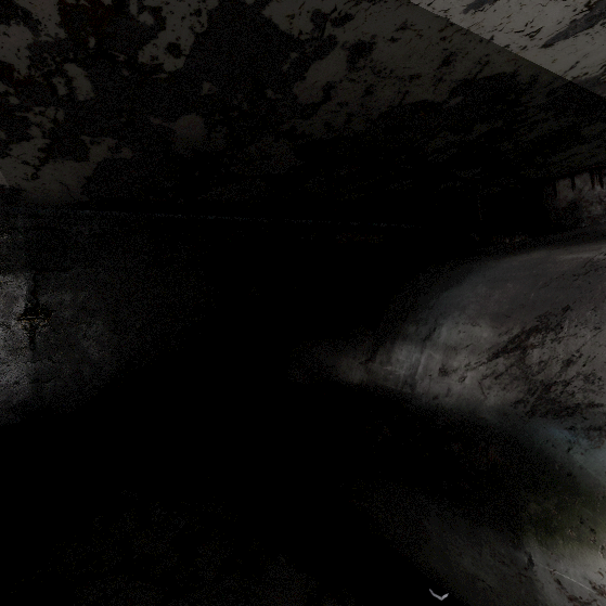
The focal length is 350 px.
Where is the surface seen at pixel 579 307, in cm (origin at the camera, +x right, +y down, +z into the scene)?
(164, 3, 213)

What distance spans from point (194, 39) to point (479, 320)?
4.80 metres

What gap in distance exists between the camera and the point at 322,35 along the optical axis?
15.1 feet

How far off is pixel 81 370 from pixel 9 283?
298 centimetres

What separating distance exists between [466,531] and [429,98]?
6.77 m

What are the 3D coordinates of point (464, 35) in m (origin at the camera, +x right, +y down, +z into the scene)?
(2.28, -3.80, 4.96)

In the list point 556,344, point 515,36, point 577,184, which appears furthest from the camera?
point 515,36

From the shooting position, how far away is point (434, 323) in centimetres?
294

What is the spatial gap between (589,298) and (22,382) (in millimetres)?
11642

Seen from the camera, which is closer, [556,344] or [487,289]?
[556,344]

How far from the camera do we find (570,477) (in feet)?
6.12

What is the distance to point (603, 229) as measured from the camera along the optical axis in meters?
2.58

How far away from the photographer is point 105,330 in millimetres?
10076

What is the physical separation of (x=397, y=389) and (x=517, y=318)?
3.49 ft

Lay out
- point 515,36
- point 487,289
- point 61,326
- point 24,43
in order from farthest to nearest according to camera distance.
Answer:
point 61,326 > point 515,36 > point 24,43 > point 487,289

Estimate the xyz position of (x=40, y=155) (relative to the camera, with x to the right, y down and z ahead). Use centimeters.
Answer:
(-525, -295, 670)

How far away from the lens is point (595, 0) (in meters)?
4.65

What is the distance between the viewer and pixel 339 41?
15.6ft

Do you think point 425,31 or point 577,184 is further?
point 425,31

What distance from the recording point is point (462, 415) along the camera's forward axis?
2.43 metres

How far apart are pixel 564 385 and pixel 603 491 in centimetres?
51

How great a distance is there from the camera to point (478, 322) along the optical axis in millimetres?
2606

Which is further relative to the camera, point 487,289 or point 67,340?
point 67,340
